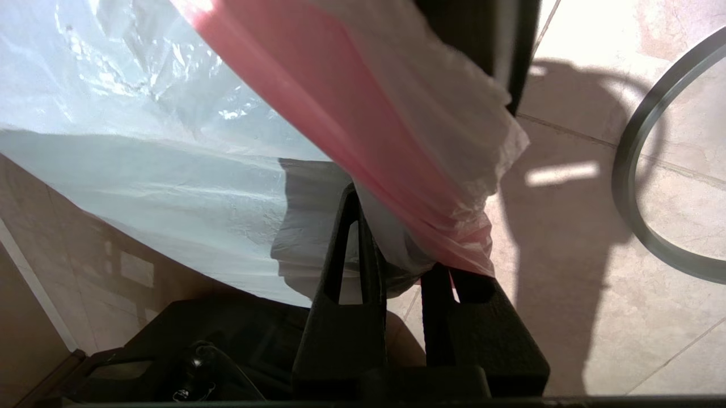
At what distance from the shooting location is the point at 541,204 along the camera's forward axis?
0.370 meters

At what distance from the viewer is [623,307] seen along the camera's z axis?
1.322 feet

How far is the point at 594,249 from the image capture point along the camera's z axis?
1.238ft

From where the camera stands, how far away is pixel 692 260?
1.153ft

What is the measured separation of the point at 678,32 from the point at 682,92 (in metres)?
0.047

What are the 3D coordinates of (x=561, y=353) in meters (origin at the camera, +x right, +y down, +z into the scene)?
(0.259, 0.190, 0.465)

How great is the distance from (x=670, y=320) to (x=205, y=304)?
0.612 meters

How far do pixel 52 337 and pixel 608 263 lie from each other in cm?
111.6

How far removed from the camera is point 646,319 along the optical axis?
402 millimetres

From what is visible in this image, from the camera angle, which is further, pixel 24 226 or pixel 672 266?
pixel 24 226

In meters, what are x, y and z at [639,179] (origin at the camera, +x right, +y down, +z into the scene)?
(0.255, -0.026, 0.328)

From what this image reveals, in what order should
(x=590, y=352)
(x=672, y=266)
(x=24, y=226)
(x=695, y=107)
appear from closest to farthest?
(x=695, y=107), (x=672, y=266), (x=590, y=352), (x=24, y=226)

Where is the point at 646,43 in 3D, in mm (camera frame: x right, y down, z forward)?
(220, -126, 275)

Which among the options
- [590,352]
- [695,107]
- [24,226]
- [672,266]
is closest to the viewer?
[695,107]

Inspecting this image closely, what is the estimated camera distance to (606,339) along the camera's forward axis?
432mm

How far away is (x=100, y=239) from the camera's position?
2.093ft

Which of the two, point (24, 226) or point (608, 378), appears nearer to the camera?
point (608, 378)

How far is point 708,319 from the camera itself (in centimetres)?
38.0

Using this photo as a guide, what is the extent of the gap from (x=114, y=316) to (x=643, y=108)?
942mm

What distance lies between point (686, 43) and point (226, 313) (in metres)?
0.580

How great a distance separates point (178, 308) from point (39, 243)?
373mm

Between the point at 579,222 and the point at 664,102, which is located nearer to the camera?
the point at 664,102

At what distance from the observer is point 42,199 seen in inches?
24.70
